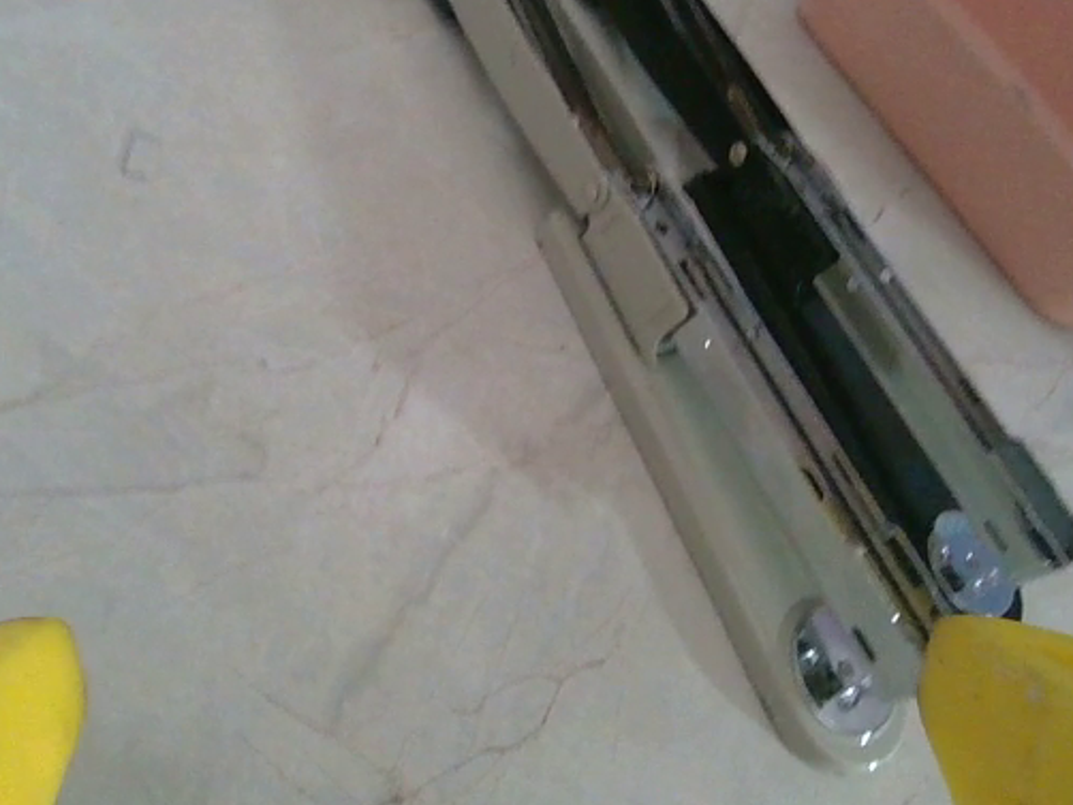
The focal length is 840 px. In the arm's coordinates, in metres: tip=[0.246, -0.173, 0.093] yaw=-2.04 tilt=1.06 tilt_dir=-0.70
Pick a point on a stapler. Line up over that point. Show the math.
Stapler: at (851, 498)
Spot straight below the gripper: (342, 748)
Gap right in the picture ≈ 0.104 m
Gap up in the picture ≈ 0.051 m
Picture right, in the arm's axes = (cos(yaw), sin(yaw)) = (cos(-2.04), sin(-2.04)) = (-0.452, -0.892)
Picture up, in the arm's axes = (-sin(yaw), cos(yaw)) = (0.892, -0.452)
Move = gap right × picture right + gap up × picture up = 0.104 × (-0.452, -0.892) + 0.051 × (0.892, -0.452) = (-0.002, -0.116) m
Goal = tip + move = (0.246, -0.173) + (-0.002, -0.116) = (0.244, -0.289) m
Distance to move = √((-0.002)² + (-0.116)²) = 0.116 m
Lined up before the move (within 0.02 m)? 0.116 ≥ 0.02, so no
